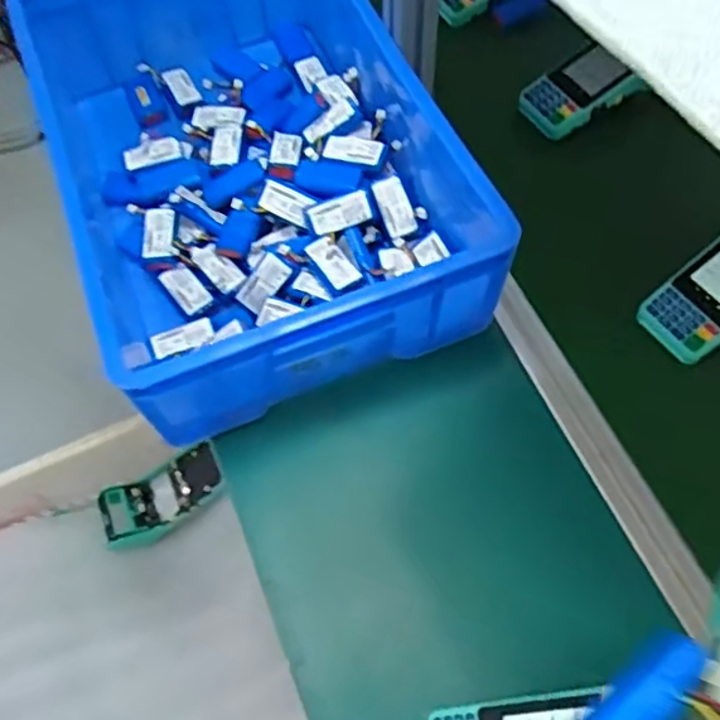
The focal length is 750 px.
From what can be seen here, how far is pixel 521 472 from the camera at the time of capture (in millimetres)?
689

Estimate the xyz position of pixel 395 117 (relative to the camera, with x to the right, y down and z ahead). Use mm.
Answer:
(36, -250, 771)

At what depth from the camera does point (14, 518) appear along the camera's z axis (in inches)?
36.92

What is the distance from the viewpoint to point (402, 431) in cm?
71.8

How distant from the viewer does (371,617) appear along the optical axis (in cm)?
64.5

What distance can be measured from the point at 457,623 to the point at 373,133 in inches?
20.02

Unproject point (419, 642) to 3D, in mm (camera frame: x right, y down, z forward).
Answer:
(49, 234, 638)

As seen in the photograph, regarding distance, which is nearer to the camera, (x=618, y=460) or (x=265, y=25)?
(x=618, y=460)

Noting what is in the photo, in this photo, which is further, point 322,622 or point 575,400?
point 575,400

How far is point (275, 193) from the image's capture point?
0.771 m

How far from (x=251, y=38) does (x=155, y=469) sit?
0.582 m

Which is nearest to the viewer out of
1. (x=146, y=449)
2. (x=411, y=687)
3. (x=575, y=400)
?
(x=411, y=687)

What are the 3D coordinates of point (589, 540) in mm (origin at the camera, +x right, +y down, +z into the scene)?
(193, 152, 649)

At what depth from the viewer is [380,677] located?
62.4 cm

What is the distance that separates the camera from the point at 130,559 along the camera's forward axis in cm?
95.8

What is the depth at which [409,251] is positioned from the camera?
75.2 cm

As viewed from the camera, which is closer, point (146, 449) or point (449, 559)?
point (449, 559)

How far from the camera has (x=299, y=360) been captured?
0.628m

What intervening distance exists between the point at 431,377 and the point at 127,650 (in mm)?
506

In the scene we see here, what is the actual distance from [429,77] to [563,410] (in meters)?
0.358

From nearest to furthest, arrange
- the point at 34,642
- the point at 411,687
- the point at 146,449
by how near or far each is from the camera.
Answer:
the point at 411,687, the point at 34,642, the point at 146,449

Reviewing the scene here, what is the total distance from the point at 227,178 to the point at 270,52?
0.268 m

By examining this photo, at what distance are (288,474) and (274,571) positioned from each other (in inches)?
3.46
